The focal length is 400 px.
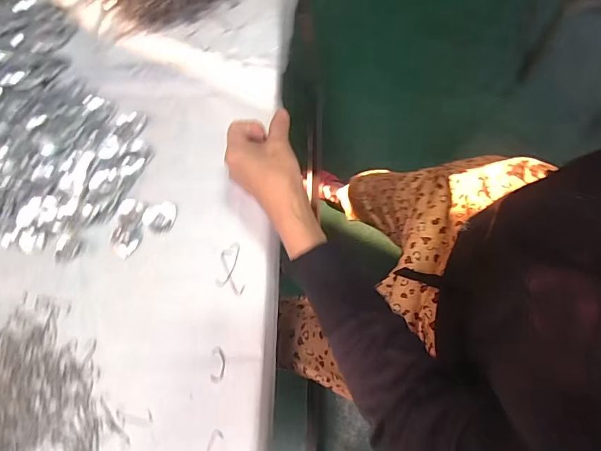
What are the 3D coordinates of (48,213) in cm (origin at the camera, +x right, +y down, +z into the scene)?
(-30.5, -1.5, 51.6)

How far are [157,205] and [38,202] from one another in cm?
16.2

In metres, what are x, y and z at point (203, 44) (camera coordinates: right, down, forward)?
(-0.132, -0.248, 0.566)

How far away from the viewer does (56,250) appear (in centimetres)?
48.9

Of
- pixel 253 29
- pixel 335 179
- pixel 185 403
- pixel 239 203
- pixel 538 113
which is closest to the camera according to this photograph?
pixel 185 403

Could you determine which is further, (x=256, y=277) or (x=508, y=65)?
(x=508, y=65)

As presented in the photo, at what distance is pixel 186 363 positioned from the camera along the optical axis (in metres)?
0.45

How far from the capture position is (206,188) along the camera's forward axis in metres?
0.50

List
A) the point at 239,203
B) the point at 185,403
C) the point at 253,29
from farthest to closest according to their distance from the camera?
the point at 253,29
the point at 239,203
the point at 185,403

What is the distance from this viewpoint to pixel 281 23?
58.0cm

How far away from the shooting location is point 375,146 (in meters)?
1.60

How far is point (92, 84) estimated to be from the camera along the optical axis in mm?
568

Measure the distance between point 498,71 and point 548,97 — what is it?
0.23m

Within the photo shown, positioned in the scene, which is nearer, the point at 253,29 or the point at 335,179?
the point at 253,29

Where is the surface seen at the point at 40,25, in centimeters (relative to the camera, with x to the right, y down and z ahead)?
(-36.1, -27.9, 59.5)

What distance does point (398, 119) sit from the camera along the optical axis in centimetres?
153.7

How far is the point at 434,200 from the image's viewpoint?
550mm

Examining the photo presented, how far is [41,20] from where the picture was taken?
1.976 feet

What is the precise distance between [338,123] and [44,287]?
1.22 metres

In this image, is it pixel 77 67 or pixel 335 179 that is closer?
pixel 77 67

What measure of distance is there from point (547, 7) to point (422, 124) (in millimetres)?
552

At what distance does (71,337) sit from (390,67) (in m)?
1.34

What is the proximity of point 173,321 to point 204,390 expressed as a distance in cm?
8.4
